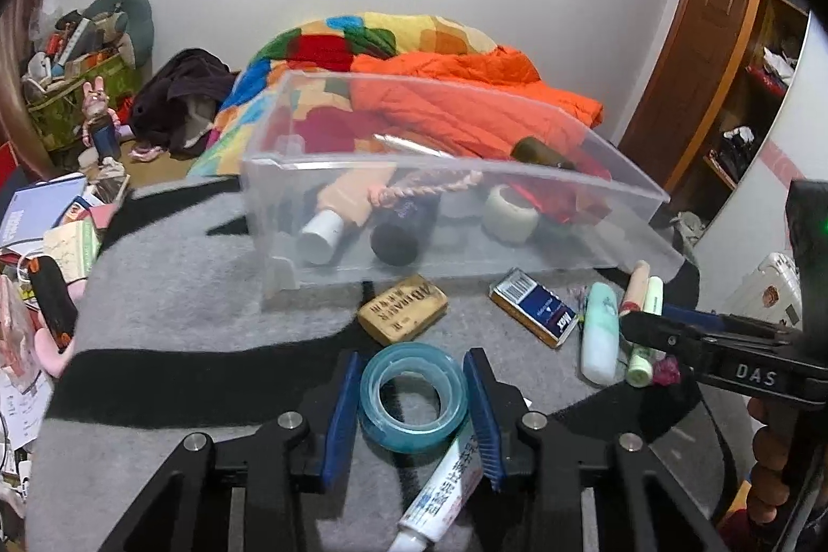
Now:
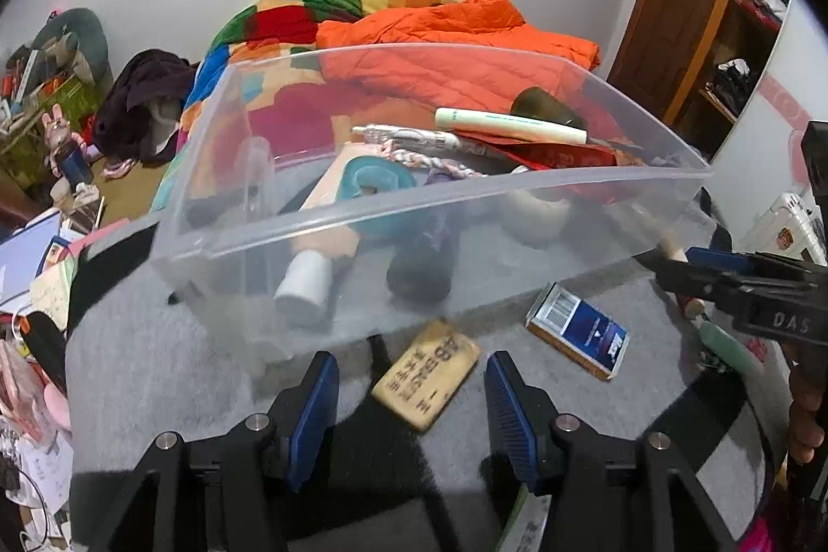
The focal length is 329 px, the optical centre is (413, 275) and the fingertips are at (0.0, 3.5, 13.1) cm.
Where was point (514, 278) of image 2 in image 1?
[484, 263]
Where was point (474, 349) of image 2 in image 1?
[443, 297]
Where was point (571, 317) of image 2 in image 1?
[527, 293]
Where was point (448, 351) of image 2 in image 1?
[422, 294]
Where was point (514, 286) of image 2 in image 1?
[483, 268]
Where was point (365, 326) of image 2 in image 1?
[361, 274]
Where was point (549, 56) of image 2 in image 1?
[546, 105]
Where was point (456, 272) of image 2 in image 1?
[432, 249]
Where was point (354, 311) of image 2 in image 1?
[354, 264]
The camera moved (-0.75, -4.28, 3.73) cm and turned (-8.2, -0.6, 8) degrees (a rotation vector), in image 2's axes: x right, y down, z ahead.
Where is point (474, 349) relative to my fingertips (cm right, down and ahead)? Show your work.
In image 1: (443, 297)
Lens distortion: small
Corrected for the turn = (443, 297) rotated by (8.2, 0.6, -8) degrees = (446, 245)
Shift in y = 245 − 349 = -104 px
Pixels from centre = 245 − 275 = -30 px
Depth = (focal length × move down − pixels from centre × move ahead) ÷ shift = (329 × (-4.28) − (-30) × 3.73) ÷ (-104) = (-1408.12 − (-111.9)) ÷ (-104) = -1296.22 ÷ (-104) = 12.5 cm
Right of the camera = (x − centre x) × depth ÷ focal length = (474 − 413) × 12.5 ÷ 329 = 2.3 cm
Down from the camera = (y − centre y) × depth ÷ focal length = (349 − 275) × 12.5 ÷ 329 = 2.8 cm
Offset = (right, down, depth) − fingertips = (2.3, 2.8, 12.5) − (0.0, 3.5, 13.1) = (2.3, -0.7, -0.6) cm
Between the fingers? maybe
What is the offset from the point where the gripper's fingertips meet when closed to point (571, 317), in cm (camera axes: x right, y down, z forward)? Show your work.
In image 1: (527, 293)
Lens distortion: small
Corrected for the turn = (527, 293) rotated by (8.2, 0.6, -8) degrees = (530, 229)
Shift in y = 229 − 317 = -88 px
Pixels from centre = 229 − 275 = -46 px
Depth = (focal length × move down − pixels from centre × move ahead) ÷ shift = (329 × (-4.28) − (-46) × 3.73) ÷ (-88) = (-1408.12 − (-171.58)) ÷ (-88) = -1236.54 ÷ (-88) = 14.1 cm
Right of the camera ≈ 7.4 cm
Down from the camera ≈ 1.9 cm
Offset = (right, down, depth) − fingertips = (7.4, 1.9, 14.1) − (0.0, 3.5, 13.1) = (7.4, -1.6, 1.0) cm
Between the fingers? no
